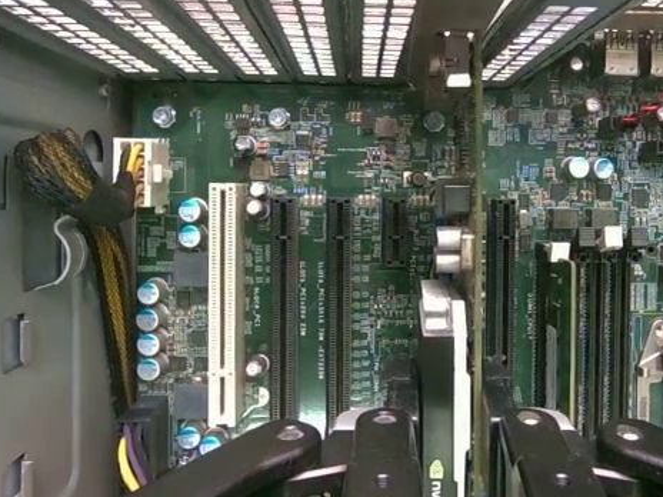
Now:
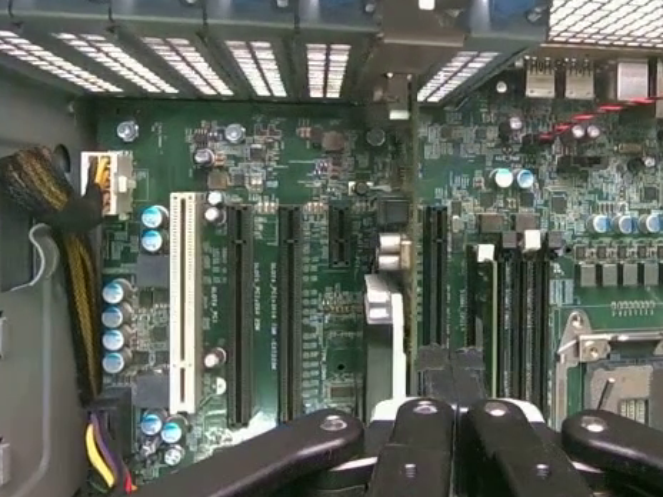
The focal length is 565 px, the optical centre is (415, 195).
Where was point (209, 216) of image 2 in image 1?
[251, 209]
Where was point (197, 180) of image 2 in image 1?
[239, 170]
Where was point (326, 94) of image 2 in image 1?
[380, 73]
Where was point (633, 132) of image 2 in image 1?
out of view
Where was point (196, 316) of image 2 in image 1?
[237, 319]
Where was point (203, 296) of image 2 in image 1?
[245, 297]
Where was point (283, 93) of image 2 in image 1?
[332, 72]
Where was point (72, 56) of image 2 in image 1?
[97, 23]
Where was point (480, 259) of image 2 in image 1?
[554, 259]
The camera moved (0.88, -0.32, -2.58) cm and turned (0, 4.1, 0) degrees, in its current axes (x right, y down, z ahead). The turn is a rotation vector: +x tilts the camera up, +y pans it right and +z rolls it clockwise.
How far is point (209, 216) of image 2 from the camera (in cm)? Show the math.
Match in image 1: (251, 209)
Lens distortion: small
Without the rotation = (251, 209) rotated by (0, -4.1, 0) degrees = (206, 209)
Disparity in y = 209 − 216 = -7 px, too small to triangulate
Depth by eye ≈ 22.4 cm
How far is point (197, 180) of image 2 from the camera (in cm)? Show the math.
Match in image 1: (239, 170)
Lens distortion: small
Without the rotation = (239, 170) rotated by (0, -4.1, 0) degrees = (194, 169)
Disparity in y = 169 − 180 = -11 px
Pixels from centre = 169 − 195 = -26 px
Depth = (focal length × move down − pixels from centre × move ahead) / disparity = (565 × (-0.32) − (-26) × (-2.58)) / (-11) = (-180.8 − 67.08) / (-11) = -247.88 / (-11) = 22.5 cm
